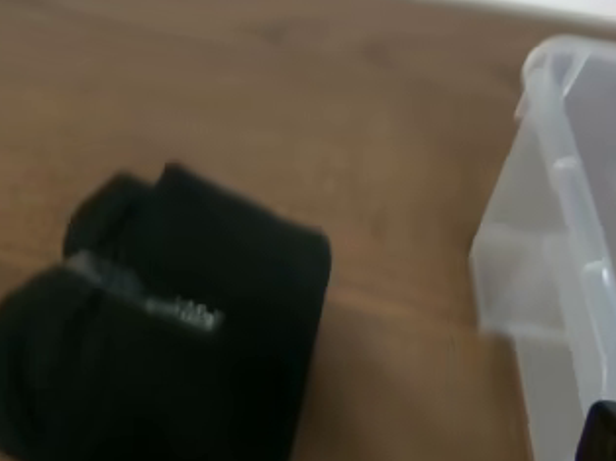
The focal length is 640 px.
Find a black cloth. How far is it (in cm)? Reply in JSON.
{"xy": [136, 401], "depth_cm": 26.0}
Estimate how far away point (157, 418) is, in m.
0.257
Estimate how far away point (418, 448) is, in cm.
31.2
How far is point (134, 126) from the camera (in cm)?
43.3
